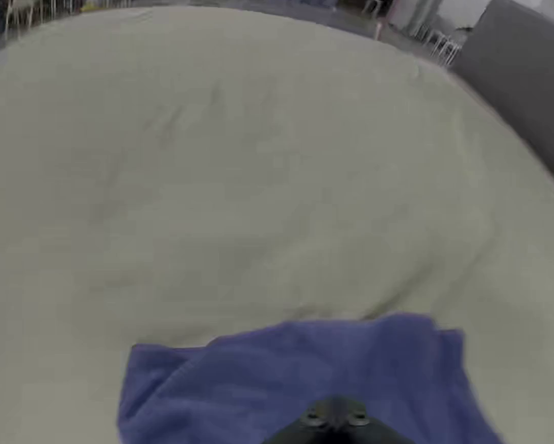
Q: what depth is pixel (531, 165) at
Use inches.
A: 25.9 in
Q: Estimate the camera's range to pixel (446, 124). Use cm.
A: 63.2 cm
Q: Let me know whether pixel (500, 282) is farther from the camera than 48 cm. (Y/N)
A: N
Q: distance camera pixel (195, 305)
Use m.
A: 0.238 m
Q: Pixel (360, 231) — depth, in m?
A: 0.324 m
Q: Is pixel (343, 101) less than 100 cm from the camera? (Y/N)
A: Y
